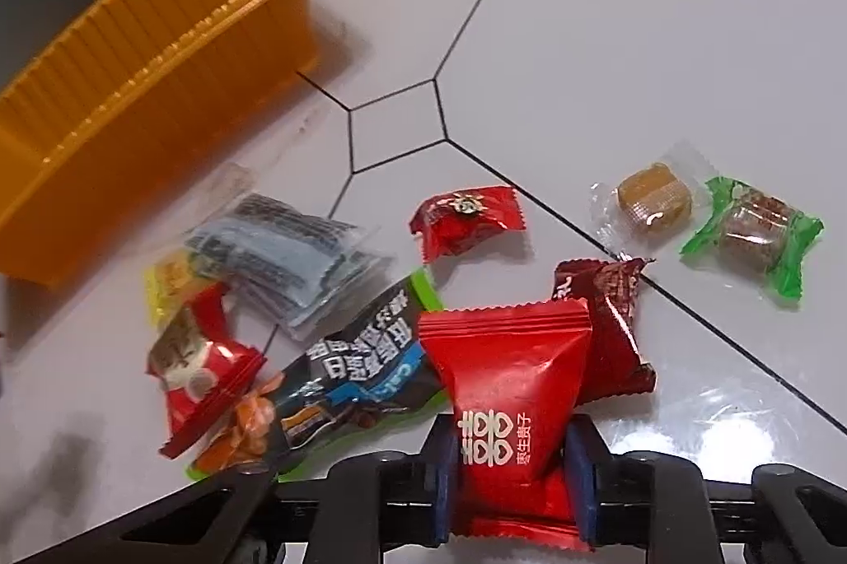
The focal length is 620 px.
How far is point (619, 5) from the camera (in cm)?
28.6
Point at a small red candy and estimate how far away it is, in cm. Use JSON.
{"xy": [451, 222], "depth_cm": 21.4}
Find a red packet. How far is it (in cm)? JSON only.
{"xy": [511, 367], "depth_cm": 14.1}
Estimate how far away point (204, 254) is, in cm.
22.6
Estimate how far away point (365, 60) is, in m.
0.312
